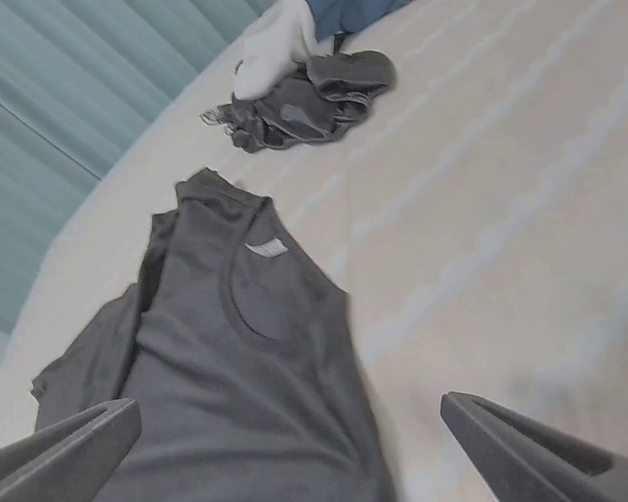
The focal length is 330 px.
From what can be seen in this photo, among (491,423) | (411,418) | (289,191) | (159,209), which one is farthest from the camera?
(159,209)

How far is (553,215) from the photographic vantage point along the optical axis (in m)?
0.168

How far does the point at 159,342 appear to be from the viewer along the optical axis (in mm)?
312

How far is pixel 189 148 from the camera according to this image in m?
0.645

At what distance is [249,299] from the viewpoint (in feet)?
0.932

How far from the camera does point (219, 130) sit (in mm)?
582

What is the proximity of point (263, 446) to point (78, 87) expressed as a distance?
1.782m

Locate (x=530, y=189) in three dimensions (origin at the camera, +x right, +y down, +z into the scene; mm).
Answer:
(134, -37, 183)

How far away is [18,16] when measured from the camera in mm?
929

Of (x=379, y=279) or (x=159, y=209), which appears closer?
(x=379, y=279)

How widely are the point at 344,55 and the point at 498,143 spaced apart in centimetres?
26.3

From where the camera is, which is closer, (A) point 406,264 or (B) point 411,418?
(B) point 411,418

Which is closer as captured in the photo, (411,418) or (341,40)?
(411,418)

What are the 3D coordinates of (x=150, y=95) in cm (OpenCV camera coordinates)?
(-80.5, -77.8, 142.4)

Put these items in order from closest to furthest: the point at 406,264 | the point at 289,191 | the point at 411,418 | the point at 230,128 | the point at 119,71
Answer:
the point at 411,418, the point at 406,264, the point at 289,191, the point at 230,128, the point at 119,71

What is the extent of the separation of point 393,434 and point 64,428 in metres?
0.152

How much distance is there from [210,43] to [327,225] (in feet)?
5.139

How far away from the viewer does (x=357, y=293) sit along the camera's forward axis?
22.2 centimetres

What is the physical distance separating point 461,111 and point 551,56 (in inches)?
3.75

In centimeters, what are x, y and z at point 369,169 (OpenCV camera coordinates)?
(4.9, -7.1, 28.2)

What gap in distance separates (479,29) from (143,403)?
1.695 ft

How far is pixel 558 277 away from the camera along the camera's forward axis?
0.496 feet

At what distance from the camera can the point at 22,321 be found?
3.001ft
